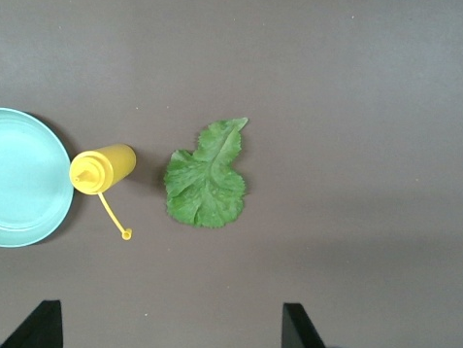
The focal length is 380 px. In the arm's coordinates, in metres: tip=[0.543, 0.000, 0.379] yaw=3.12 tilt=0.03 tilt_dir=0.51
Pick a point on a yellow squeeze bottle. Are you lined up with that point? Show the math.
Yellow squeeze bottle: pixel (99, 168)
Going straight down, the gripper lands at: (198, 181)
Gap right in the picture ≈ -0.099 m
Gap up in the picture ≈ 0.036 m
Picture right, in the arm's axes = (cos(yaw), sin(yaw)) = (cos(3.12), sin(3.12)) = (-1.000, 0.022)
Picture up, in the arm's axes = (-sin(yaw), cos(yaw)) = (-0.022, -1.000)
Move = gap right · picture right + gap up · picture up = -0.099 · (-1.000, 0.022) + 0.036 · (-0.022, -1.000) = (0.098, -0.038) m
New position = tip + move = (0.543, 0.000) + (0.098, -0.038) = (0.641, -0.038) m
Distance to move = √(0.098² + (-0.038)²) = 0.105 m
Lined up (within 0.02 m)? 0.105 ≥ 0.02, so no
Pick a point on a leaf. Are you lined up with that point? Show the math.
Leaf: pixel (205, 190)
Going straight down, the gripper lands at: (198, 181)
Gap right in the picture ≈ 0.010 m
Gap up in the picture ≈ -0.013 m
Picture right, in the arm's axes = (cos(yaw), sin(yaw)) = (cos(3.12), sin(3.12)) = (-1.000, 0.022)
Picture up, in the arm's axes = (-sin(yaw), cos(yaw)) = (-0.022, -1.000)
Move = gap right · picture right + gap up · picture up = 0.010 · (-1.000, 0.022) + (-0.013) · (-0.022, -1.000) = (-0.010, 0.013) m
New position = tip + move = (0.543, 0.000) + (-0.010, 0.013) = (0.533, 0.013) m
Distance to move = √((-0.010)² + 0.013²) = 0.016 m
Lined up (within 0.02 m)? 0.016 < 0.02, so yes
